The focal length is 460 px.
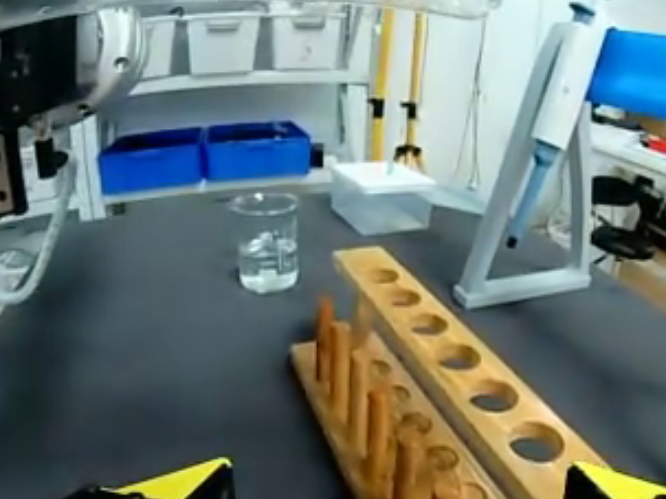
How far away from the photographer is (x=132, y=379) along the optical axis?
1.053ft

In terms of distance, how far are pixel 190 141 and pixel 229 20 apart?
0.728m

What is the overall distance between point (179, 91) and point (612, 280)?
7.089ft

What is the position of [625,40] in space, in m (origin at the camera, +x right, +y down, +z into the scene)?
(0.212, -0.168, 0.276)

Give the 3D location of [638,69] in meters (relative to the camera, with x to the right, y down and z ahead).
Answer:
(0.212, -0.139, 0.264)

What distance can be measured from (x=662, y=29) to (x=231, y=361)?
13.084 feet

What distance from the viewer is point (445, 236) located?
23.15 inches

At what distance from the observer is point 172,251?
552mm

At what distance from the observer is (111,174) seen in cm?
165.1

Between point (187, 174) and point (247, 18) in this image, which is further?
point (187, 174)

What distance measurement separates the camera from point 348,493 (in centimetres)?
22.7

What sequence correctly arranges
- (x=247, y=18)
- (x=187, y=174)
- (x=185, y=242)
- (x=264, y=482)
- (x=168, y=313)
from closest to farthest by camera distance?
(x=264, y=482) < (x=168, y=313) < (x=185, y=242) < (x=247, y=18) < (x=187, y=174)

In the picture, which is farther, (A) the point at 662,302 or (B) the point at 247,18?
(A) the point at 662,302

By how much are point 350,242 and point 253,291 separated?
0.162 m

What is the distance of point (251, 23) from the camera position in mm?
1550

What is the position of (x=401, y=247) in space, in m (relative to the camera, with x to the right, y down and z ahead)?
(0.081, -0.003, 0.551)

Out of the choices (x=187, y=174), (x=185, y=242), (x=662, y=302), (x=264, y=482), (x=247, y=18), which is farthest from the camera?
(x=662, y=302)

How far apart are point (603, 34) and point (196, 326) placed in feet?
1.348

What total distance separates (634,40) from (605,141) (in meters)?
2.004

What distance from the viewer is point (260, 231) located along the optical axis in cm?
42.2

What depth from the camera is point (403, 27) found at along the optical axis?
2.263 metres

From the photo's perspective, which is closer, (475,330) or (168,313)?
(475,330)

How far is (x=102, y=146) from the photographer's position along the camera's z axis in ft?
6.269
